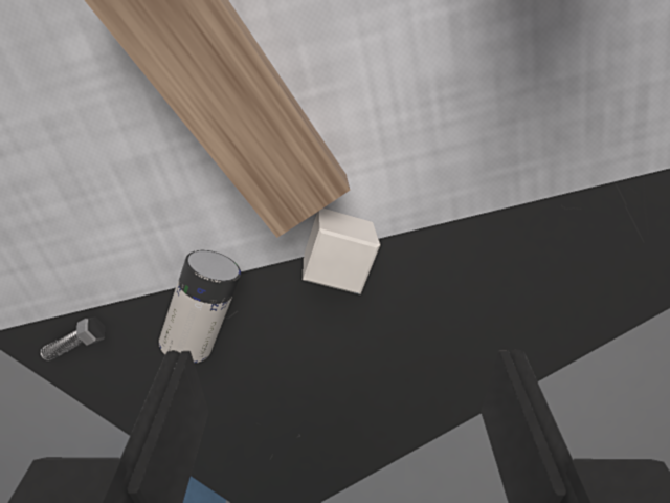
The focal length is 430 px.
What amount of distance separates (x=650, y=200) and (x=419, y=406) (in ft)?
0.547

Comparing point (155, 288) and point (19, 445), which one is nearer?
point (155, 288)

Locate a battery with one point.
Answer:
(199,303)

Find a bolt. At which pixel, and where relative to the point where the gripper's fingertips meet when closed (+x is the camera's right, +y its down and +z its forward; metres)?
[84,333], offset (-0.127, 0.013, 0.122)

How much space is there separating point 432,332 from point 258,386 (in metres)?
0.106

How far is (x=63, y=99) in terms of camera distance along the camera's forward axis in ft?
0.585

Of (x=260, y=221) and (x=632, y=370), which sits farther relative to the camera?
(x=632, y=370)

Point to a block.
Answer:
[340, 250]

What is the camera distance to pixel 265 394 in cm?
25.6

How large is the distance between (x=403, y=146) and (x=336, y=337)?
110 mm

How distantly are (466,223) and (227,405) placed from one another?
173mm

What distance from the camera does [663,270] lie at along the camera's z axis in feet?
0.753

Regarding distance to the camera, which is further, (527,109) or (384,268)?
(384,268)

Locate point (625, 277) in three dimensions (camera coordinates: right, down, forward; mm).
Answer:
(155, 14, 230)

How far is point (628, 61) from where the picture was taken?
18.2 cm

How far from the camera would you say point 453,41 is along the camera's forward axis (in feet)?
0.575

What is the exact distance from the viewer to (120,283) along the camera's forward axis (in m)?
0.218

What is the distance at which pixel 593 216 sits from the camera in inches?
8.41

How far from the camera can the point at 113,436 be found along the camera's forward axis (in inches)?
53.85

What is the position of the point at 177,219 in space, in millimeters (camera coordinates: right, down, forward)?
(-74, -15, 204)
